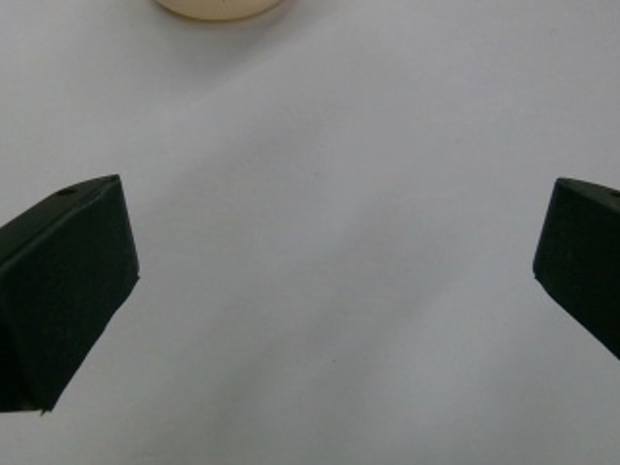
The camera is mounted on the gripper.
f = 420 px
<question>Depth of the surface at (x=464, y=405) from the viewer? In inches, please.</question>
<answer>6.0 in.</answer>
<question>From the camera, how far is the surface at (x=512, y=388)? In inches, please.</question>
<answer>6.2 in.</answer>
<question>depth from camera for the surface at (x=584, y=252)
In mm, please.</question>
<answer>80 mm.</answer>
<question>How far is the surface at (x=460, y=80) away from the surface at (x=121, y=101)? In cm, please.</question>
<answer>17.7 cm.</answer>
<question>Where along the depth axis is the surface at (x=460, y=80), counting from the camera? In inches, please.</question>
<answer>8.8 in.</answer>
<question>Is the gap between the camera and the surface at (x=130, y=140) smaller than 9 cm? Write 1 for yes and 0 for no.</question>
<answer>0</answer>
